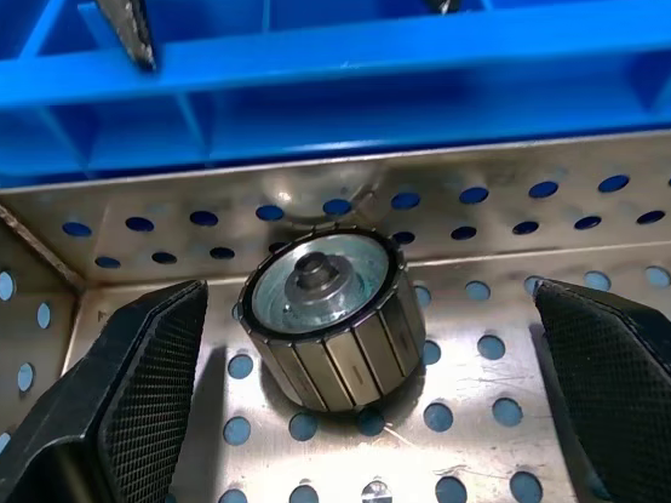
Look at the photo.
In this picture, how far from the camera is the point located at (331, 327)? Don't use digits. Eight centimetres
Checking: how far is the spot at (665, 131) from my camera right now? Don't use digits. Nine centimetres
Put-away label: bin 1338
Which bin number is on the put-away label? The label gives bin 1338.
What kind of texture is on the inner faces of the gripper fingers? A fine, bumpy grid
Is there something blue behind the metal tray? Yes, there is a blue plastic object behind it.
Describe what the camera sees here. A round, ridged metal part with a raised stud in its open top sits tilted in a shiny metal tray full of holes. Two dark, textured gripper fingers reach in from the left and right. A bright blue plastic structure runs across the top of the view.
